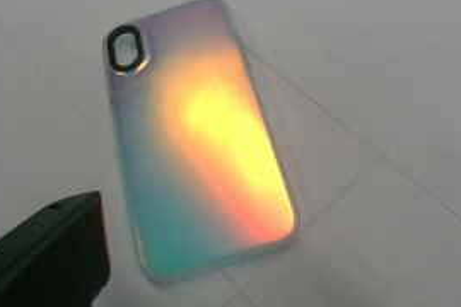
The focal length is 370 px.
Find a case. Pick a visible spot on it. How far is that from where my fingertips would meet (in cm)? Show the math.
Where the fingertips would meet: at (284, 207), depth ~ 11.2 cm
Case: at (212, 207), depth ~ 17.2 cm
Ahead = object depth - fingertip depth = 17.2 - 11.2 = 6.0 cm
Right of the fingertips ~ -2.9 cm
Down from the fingertips ~ 0.4 cm
Straight-line distance = sqrt(ahead**2 + right**2 + down**2) = sqrt(6.0**2 + (-2.9)**2 + 0.4**2) = 6.7 cm
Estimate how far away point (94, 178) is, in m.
0.189
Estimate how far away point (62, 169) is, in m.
0.192
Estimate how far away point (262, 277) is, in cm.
16.5
